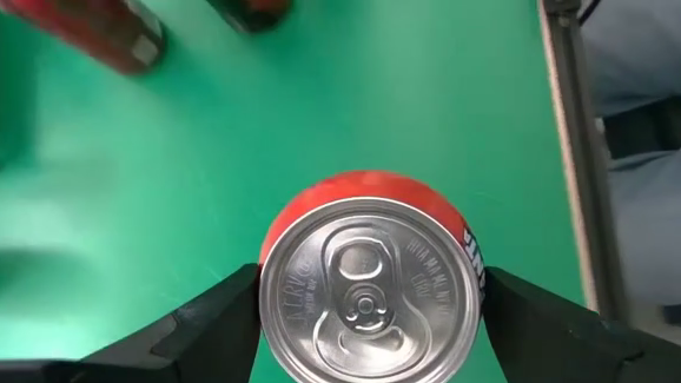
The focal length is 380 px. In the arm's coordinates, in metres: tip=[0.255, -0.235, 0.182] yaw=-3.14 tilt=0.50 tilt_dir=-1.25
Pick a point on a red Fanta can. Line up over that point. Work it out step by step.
Red Fanta can: pixel (370, 299)
Spot straight below the gripper: (373, 282)
Gap right in the picture ≈ 0.001 m
Gap up in the picture ≈ -0.003 m
Picture right, in the arm's axes = (cos(yaw), sin(yaw)) = (cos(-3.14), sin(-3.14)) = (-1.000, -0.002)
Picture up, in the arm's axes = (-sin(yaw), cos(yaw)) = (0.002, -1.000)
Move = gap right * picture right + gap up * picture up = 0.001 * (-1.000, -0.002) + (-0.003) * (0.002, -1.000) = (-0.001, 0.003) m
Goal = tip + move = (0.255, -0.235) + (-0.001, 0.003) = (0.254, -0.232) m
Distance to move = sqrt((-0.001)^2 + 0.003^2) = 0.003 m
Already lined up (within 0.02 m)? 0.003 < 0.02, so yes
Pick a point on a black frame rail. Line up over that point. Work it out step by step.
Black frame rail: pixel (590, 154)
Spot straight below the gripper: (373, 282)
Gap right in the picture ≈ 0.140 m
Gap up in the picture ≈ 0.081 m
Picture right, in the arm's axes = (cos(yaw), sin(yaw)) = (cos(-3.14), sin(-3.14)) = (-1.000, -0.002)
Picture up, in the arm's axes = (-sin(yaw), cos(yaw)) = (0.002, -1.000)
Move = gap right * picture right + gap up * picture up = 0.140 * (-1.000, -0.002) + 0.081 * (0.002, -1.000) = (-0.140, -0.081) m
Goal = tip + move = (0.255, -0.235) + (-0.140, -0.081) = (0.115, -0.316) m
Distance to move = sqrt((-0.140)^2 + (-0.081)^2) = 0.162 m
Already lined up (within 0.02 m)? 0.162 >= 0.02, so no
